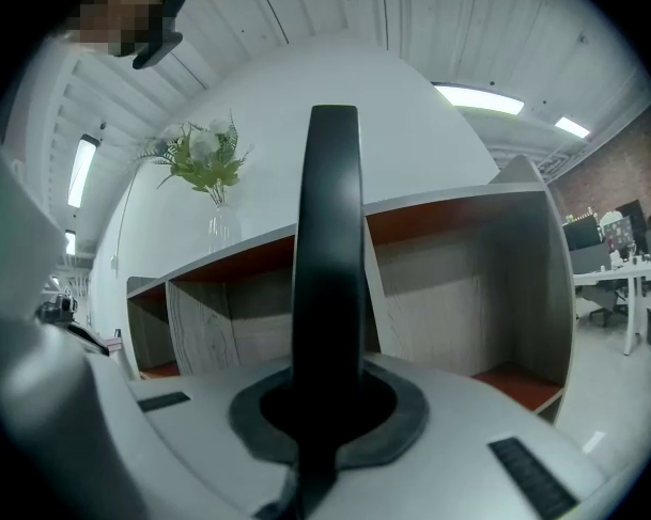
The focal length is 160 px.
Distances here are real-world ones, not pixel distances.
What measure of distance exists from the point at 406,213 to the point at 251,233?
12.87 inches

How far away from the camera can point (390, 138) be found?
324 millimetres

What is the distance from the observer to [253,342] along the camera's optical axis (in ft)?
0.984

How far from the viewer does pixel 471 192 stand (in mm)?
118

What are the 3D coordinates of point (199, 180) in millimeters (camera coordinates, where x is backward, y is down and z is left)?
(-258, -157, 249)

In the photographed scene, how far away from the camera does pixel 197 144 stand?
0.211 meters

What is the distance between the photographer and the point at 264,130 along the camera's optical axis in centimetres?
42.5

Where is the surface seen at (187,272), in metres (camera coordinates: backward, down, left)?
(-0.198, 0.018, 0.203)

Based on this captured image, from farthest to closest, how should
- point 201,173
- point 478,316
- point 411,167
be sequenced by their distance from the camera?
point 411,167
point 201,173
point 478,316

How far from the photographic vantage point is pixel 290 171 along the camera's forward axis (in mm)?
363

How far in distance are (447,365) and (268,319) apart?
34.2cm

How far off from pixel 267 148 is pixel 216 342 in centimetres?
49.6

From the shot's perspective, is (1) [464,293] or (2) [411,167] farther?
(2) [411,167]

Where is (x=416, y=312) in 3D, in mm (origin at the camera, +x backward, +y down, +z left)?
(-234, 85, -147)

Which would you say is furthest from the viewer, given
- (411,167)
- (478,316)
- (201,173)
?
(411,167)

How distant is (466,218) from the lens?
180mm

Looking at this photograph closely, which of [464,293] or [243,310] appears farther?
[243,310]

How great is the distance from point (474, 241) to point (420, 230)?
12.7 centimetres

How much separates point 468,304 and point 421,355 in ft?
0.384

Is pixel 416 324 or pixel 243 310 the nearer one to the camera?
pixel 416 324

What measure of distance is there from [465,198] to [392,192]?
0.641 ft

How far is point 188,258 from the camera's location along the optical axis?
40.5 cm

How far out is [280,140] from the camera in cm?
39.5
